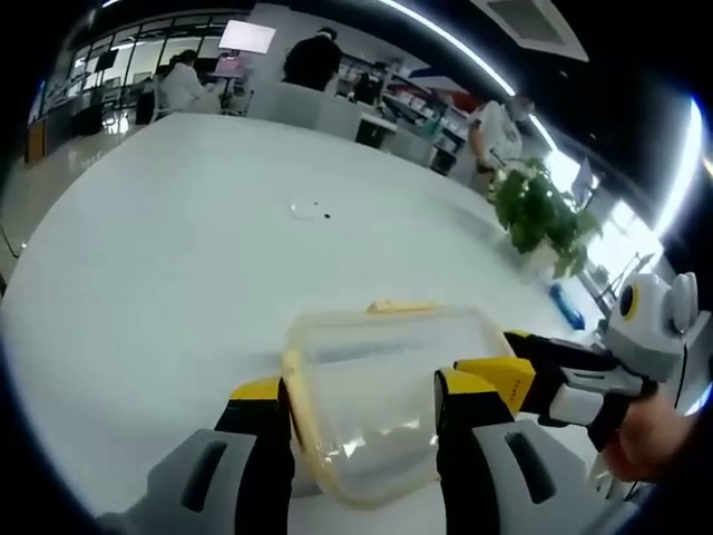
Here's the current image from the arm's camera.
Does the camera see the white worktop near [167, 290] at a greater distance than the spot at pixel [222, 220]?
Nope
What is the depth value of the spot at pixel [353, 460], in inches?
4.9 inches
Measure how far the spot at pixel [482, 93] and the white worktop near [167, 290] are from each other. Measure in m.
6.162 metres
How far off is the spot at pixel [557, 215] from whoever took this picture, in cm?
43.3 centimetres
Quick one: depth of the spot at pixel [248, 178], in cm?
33.8 centimetres
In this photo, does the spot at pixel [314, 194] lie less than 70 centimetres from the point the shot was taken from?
Yep
